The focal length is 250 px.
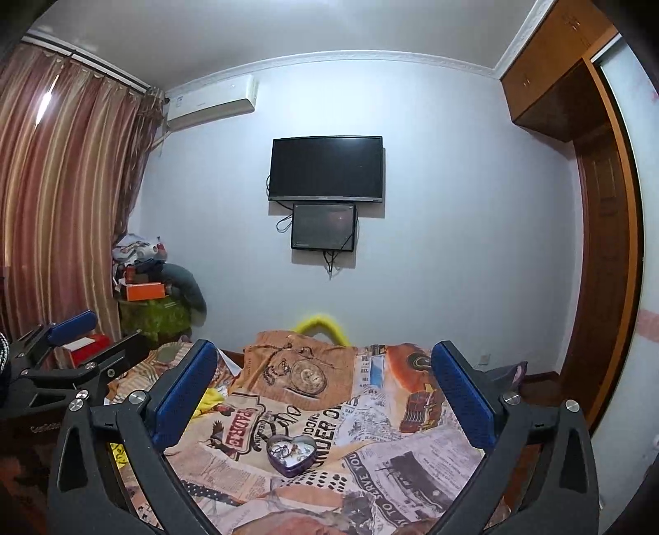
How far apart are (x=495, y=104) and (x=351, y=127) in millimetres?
1192

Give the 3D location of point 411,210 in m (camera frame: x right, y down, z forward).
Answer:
(0.563, -0.385, 1.492)

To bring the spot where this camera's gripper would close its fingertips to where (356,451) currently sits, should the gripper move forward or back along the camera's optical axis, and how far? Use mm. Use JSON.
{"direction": "forward", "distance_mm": 266}

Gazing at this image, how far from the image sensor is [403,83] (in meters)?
1.395

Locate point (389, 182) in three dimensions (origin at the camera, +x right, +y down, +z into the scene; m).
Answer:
(0.431, -0.568, 1.498)

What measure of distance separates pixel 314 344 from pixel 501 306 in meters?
1.356

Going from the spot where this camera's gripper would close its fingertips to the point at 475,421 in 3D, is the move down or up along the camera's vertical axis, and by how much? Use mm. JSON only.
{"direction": "down", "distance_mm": 20}

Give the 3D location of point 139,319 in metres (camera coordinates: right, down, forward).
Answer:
(-1.258, 0.325, 1.404)

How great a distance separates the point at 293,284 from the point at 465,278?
1.139m

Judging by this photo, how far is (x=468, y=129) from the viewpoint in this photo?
1353mm

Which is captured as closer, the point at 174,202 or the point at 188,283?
the point at 188,283

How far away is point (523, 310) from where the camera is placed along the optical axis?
1.395 meters

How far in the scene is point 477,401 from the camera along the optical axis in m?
0.074

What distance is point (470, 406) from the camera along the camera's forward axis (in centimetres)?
7.7

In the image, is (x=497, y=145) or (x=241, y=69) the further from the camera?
(x=241, y=69)

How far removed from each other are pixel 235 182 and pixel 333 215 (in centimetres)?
76.7

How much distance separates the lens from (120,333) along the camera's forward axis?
143.3cm

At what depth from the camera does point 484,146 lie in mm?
1345

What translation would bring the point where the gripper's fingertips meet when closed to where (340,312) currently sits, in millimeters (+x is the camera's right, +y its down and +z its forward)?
(118, 223, 1504)

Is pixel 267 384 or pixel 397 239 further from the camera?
pixel 397 239

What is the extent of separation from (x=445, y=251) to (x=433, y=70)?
4.633 feet

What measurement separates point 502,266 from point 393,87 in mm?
1467

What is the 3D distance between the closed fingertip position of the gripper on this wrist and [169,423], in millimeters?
85

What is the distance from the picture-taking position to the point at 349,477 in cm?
32.6

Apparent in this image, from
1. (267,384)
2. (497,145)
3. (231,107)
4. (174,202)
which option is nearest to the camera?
(267,384)

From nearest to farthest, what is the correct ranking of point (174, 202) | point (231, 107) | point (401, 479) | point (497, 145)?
point (401, 479) → point (497, 145) → point (231, 107) → point (174, 202)

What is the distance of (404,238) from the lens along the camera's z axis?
1517 millimetres
